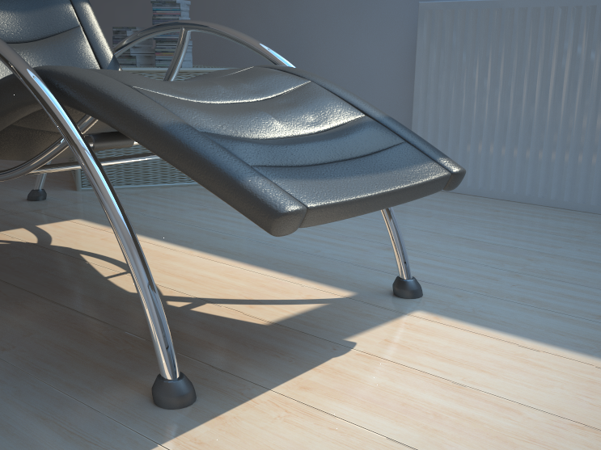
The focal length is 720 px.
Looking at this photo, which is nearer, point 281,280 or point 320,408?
point 320,408

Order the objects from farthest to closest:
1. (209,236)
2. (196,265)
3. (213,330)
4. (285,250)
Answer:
(209,236)
(285,250)
(196,265)
(213,330)

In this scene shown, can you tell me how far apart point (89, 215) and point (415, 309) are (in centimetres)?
141

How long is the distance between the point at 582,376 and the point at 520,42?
6.04ft

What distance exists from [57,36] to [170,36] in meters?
1.03

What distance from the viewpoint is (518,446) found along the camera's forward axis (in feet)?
3.60

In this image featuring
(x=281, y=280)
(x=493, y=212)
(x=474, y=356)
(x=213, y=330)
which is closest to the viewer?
(x=474, y=356)

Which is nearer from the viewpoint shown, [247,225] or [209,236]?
[209,236]

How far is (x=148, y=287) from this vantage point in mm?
1211

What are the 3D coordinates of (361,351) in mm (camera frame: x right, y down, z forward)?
(123, 257, 1442)

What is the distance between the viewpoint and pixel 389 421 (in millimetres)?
1167

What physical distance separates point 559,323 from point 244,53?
277 centimetres

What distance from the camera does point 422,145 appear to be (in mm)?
1577

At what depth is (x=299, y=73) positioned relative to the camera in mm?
1778

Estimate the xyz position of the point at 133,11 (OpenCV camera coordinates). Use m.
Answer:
(-1.04, -1.33, 4.51)

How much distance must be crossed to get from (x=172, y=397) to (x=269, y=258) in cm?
93

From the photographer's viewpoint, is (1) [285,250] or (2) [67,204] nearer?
(1) [285,250]

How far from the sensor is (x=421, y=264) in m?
2.06

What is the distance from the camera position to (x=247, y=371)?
1344 millimetres

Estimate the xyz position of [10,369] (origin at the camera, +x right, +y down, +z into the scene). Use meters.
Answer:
(-0.54, 0.27, 1.33)

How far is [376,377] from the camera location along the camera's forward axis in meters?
1.33

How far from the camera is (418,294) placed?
1772 millimetres

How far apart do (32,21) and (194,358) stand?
1335 mm
